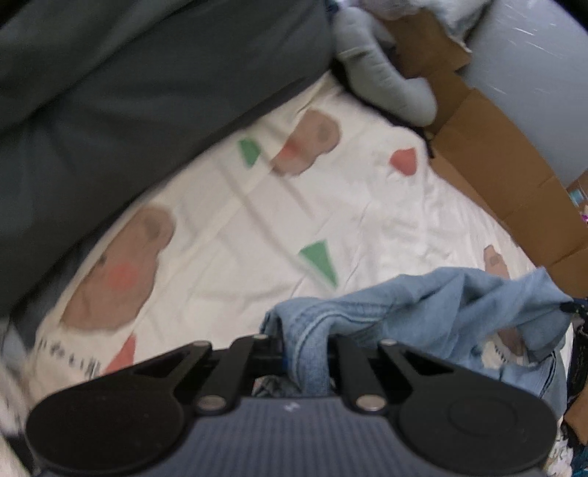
Of point (455,251) and point (148,171), the one sitting further away is point (455,251).
Of point (366,377) and point (107,176), the camera is closer to point (366,377).
Along the optical axis, point (199,302) is offset behind point (198,354) by 8.4 inches.
In this image, the depth of point (203,142) is roughly 13.9 inches.
